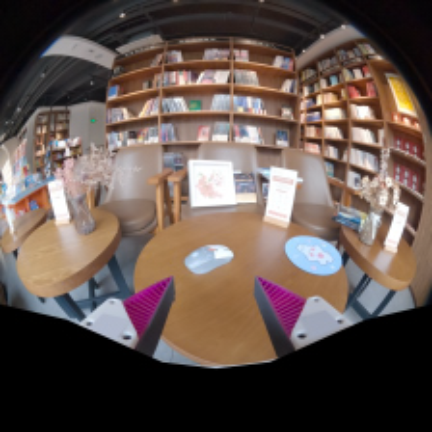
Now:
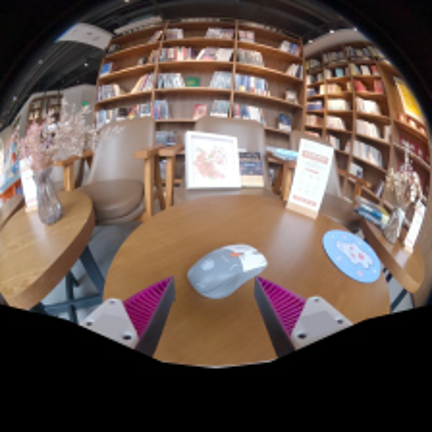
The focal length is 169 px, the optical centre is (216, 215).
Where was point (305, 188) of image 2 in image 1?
[277, 204]
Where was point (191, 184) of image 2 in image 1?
[195, 203]
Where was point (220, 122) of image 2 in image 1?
[219, 147]
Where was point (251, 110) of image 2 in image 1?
[250, 130]
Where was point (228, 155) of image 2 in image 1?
[225, 177]
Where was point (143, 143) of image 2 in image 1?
[154, 169]
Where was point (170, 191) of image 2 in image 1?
[178, 210]
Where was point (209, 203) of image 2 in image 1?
[204, 219]
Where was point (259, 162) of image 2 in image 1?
[252, 182]
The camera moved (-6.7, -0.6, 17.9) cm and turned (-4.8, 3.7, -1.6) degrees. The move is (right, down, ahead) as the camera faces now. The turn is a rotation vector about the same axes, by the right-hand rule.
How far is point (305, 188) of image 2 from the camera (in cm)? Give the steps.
Match in image 1: (277, 204)
Lens distortion: too large to triangulate
Depth by eye: about 44.3 cm
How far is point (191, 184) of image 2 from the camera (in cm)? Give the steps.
Match in image 1: (195, 203)
Lens distortion: small
Corrected for the turn = (195, 203) rotated by (4.8, -3.7, 1.6) degrees = (184, 188)
Disparity in x = 184 - 191 = -7 px, too small to triangulate
Depth by eye: about 78.2 cm
